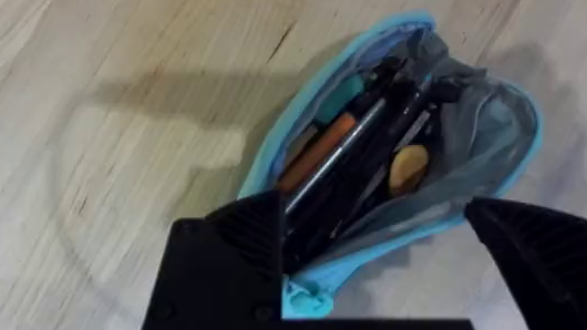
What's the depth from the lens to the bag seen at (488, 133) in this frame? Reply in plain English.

0.247 metres or so.

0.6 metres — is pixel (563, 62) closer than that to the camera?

Yep

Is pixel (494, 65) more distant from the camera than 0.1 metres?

Yep

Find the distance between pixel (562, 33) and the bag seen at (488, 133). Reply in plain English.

Approximately 0.152 metres.

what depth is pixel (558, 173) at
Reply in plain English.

Somewhere near 0.328 metres.

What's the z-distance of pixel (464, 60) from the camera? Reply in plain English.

Somewhere near 0.315 metres.

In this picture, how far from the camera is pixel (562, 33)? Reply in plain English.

0.329 metres, roughly.

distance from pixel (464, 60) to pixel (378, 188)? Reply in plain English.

Close to 0.130 metres.

